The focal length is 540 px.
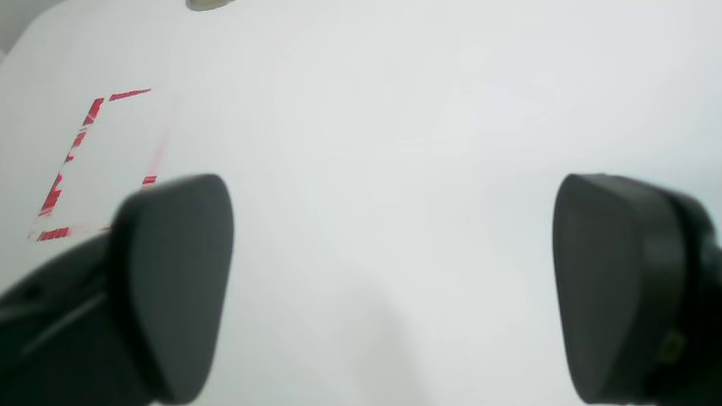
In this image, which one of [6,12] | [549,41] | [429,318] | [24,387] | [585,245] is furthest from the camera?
[6,12]

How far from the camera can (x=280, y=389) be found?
0.24 meters

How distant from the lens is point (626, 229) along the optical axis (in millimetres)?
75

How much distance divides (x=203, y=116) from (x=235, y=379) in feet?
0.75

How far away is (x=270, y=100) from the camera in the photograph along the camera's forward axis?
408 millimetres

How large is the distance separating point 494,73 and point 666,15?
11.7 centimetres

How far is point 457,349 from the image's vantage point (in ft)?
0.74

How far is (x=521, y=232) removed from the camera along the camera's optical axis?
0.26m

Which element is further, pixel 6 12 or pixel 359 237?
pixel 6 12

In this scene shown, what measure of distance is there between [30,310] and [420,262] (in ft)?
0.68

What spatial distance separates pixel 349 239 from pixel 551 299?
11.2 centimetres

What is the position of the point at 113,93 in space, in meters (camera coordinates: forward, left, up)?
(0.481, 0.208, 0.092)

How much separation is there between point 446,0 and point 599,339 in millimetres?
399

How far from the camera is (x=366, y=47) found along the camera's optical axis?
1.382 ft

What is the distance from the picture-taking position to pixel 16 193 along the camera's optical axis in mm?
415

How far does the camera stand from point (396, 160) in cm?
32.3

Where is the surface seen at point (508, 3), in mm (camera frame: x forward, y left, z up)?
(406, -112, 149)

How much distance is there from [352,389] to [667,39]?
28.3 centimetres

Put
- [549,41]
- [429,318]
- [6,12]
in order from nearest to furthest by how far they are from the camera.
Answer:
[429,318] → [549,41] → [6,12]

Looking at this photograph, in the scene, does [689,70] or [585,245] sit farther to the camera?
[689,70]

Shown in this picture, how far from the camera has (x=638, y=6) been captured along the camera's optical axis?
14.04 inches

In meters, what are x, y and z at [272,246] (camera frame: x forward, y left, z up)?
(0.305, 0.049, -0.025)

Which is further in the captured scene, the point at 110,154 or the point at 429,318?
the point at 110,154
